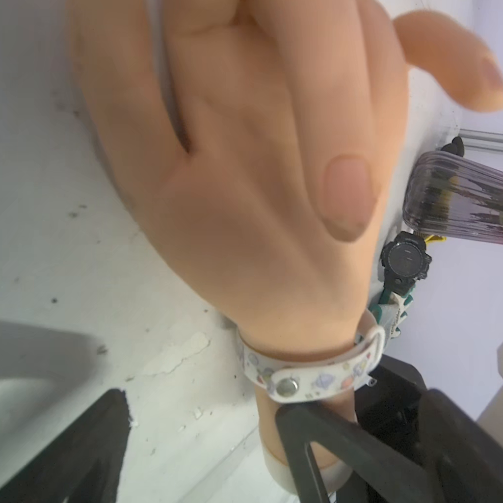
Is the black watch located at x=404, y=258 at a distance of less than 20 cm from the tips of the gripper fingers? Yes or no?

No.

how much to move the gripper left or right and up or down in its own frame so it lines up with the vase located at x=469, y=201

Right: 23.9 cm; down: 7.7 cm.

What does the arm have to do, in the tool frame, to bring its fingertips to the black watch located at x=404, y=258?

Right: 15.0 cm; down: 12.4 cm; forward: 26.5 cm.

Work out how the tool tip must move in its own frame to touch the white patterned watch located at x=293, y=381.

Right: 0.6 cm; down: 2.0 cm; forward: 2.5 cm.

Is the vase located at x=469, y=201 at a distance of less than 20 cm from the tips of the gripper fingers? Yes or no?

No.

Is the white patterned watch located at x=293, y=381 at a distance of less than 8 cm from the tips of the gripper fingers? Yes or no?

Yes.

